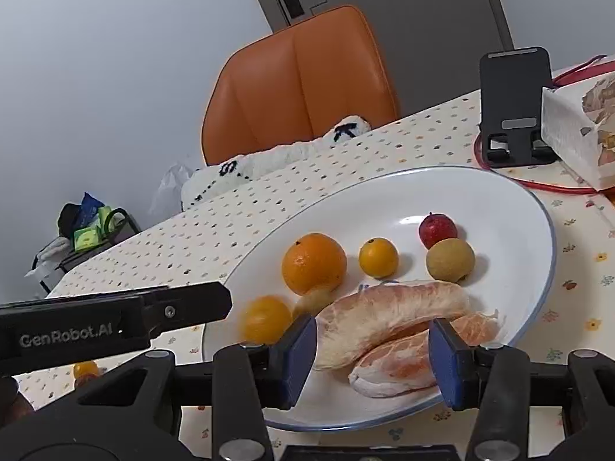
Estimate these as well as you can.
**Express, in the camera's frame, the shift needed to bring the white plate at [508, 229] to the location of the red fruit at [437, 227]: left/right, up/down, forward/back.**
left by 1.4 inches / up by 0.0 inches / forward by 1.1 inches

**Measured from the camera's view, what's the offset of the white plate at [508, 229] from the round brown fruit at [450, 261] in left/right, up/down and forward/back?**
right by 1.3 inches / up by 0.7 inches / forward by 0.1 inches

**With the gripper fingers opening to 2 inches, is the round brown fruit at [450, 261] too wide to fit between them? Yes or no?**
no

